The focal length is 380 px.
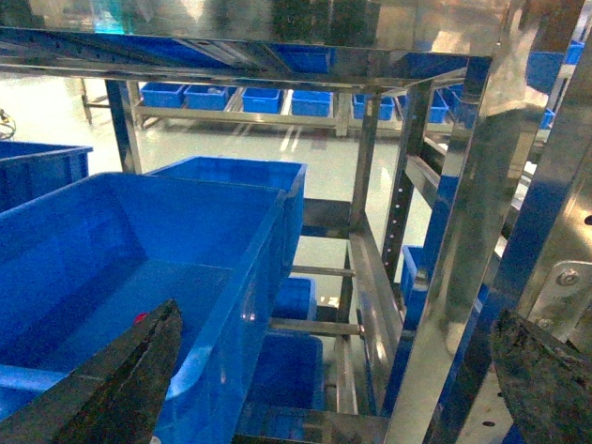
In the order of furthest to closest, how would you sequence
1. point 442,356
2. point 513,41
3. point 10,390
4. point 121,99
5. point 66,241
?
1. point 121,99
2. point 66,241
3. point 442,356
4. point 10,390
5. point 513,41

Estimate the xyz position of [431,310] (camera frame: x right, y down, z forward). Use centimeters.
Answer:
(10.1, 6.6, 27.9)

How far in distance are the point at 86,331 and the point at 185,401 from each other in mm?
348

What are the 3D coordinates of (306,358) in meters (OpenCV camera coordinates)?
(0.024, 0.334, 0.911)

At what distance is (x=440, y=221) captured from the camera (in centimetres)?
25.7

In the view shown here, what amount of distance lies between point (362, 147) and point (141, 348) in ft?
3.10

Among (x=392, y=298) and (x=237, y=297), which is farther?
(x=392, y=298)

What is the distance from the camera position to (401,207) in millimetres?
1007

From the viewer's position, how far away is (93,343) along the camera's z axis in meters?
0.49

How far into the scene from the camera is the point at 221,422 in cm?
33.5

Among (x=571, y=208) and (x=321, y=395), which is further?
(x=321, y=395)

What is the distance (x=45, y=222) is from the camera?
1.701ft

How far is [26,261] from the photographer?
19.35 inches

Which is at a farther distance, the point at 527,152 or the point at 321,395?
the point at 321,395

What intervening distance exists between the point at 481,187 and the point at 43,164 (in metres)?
1.03

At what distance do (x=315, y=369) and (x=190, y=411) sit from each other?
636 millimetres

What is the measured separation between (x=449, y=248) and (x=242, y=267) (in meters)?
0.20

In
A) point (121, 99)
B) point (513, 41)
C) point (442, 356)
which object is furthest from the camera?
point (121, 99)

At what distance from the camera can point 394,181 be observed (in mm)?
980

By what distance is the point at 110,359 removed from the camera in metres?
0.08

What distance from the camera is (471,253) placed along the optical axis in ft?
0.83

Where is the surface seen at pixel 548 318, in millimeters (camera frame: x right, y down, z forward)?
(212, 82, 310)

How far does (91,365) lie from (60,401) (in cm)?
1.0
